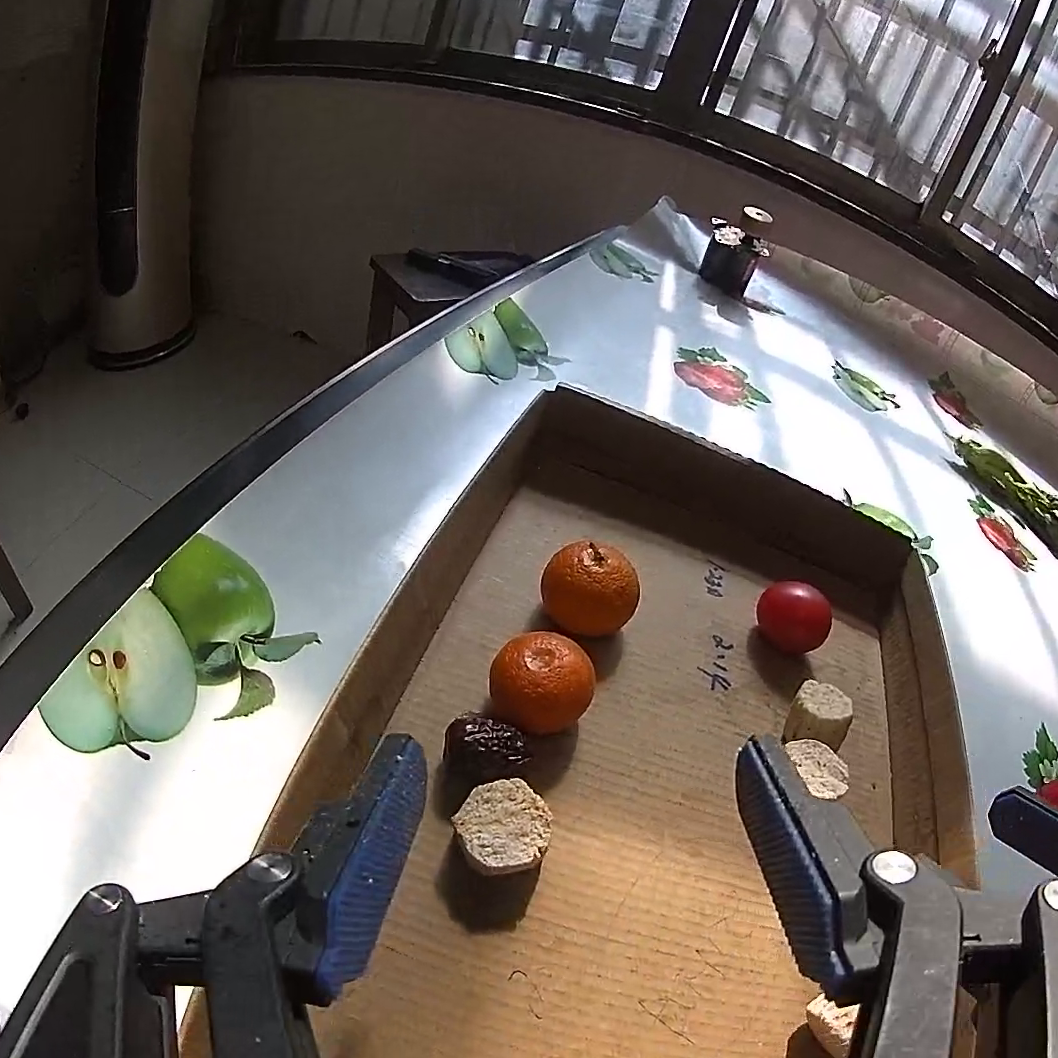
**2cm wide hole, the orange at (543, 678) pass or not
Answer in JSON.**
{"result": false}

